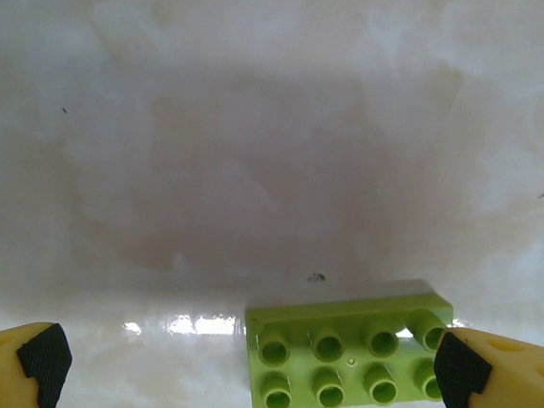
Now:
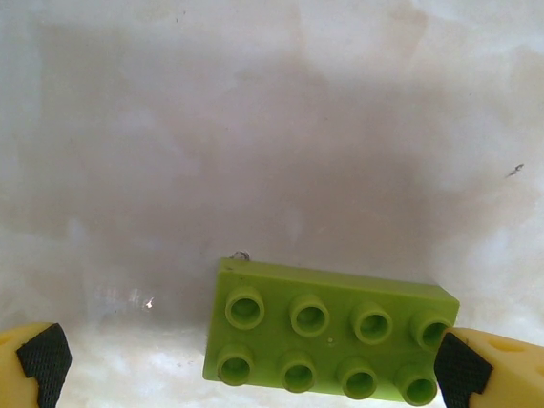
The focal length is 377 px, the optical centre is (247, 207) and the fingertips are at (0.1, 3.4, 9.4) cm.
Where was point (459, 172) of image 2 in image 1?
[498, 197]
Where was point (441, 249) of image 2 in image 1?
[486, 264]
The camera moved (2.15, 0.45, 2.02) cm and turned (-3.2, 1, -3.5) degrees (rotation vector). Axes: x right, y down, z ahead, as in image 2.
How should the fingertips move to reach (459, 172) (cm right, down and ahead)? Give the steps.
Match in image 1: (498, 197)
Lens distortion: small
Corrected for the turn = (498, 197) rotated by (3.2, -1, 3.5) degrees = (490, 191)
Disparity in x = 490 − 459 = 31 px
Pixels from centre = 490 − 247 = 243 px
Depth = (focal length × move right − pixels from centre × move ahead) / disparity = (377 × 2.15 − 243 × 2.02) / 31 = (810.55 − 490.86) / 31 = 319.69 / 31 = 10.3 cm
Right of the camera = (x − centre x) × depth / focal length = (459 − 247) × 10.3 / 377 = 5.8 cm
Down from the camera = (y − centre y) × depth / focal length = (172 − 207) × 10.3 / 377 = -1.0 cm
Offset = (right, down, depth) − fingertips = (5.8, -1.0, 10.3) − (0.1, 3.4, 9.4) = (5.7, -4.4, 0.9) cm
Would the fingertips close on that exact spot? no
